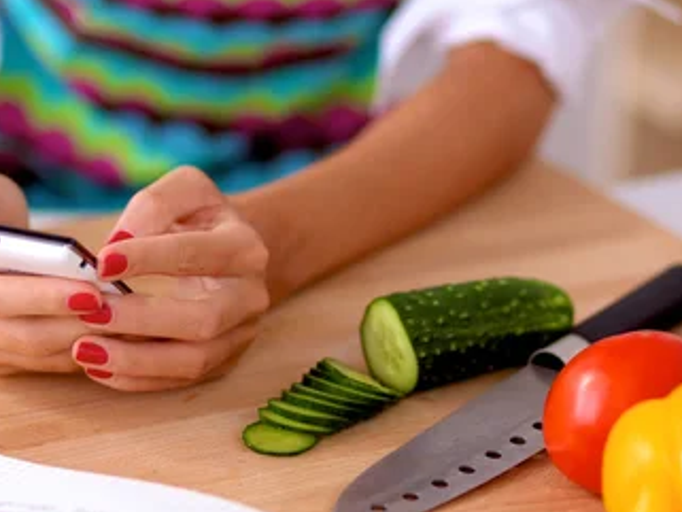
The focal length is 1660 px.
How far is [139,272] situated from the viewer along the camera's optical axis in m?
1.00

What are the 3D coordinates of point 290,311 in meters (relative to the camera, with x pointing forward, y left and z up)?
(1.17, 0.04, -0.04)

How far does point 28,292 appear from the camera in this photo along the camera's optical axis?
3.29 feet

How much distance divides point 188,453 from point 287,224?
0.89 ft

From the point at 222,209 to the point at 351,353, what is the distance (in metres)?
0.13

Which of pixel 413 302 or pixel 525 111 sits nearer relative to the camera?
pixel 413 302

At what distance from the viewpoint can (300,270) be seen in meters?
1.18

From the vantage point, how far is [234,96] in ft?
5.07

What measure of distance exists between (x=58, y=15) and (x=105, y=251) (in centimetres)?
60

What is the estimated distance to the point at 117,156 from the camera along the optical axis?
1.54 m

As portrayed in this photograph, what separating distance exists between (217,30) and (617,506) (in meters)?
0.76

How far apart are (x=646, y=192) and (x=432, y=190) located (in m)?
0.30

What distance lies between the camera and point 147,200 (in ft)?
3.37

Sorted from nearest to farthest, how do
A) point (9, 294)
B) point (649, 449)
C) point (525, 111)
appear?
point (649, 449), point (9, 294), point (525, 111)

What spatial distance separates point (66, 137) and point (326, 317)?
48cm

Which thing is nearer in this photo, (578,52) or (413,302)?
(413,302)

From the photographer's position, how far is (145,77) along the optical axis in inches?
59.7

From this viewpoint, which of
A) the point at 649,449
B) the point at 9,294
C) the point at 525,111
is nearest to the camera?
the point at 649,449

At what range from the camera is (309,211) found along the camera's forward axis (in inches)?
48.1

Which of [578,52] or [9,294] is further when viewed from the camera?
[578,52]

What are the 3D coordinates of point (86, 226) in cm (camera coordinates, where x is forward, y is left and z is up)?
(127, 20, 2)

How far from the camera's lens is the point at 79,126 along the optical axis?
154cm

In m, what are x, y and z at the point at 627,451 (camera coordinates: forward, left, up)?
(0.84, -0.14, -0.10)
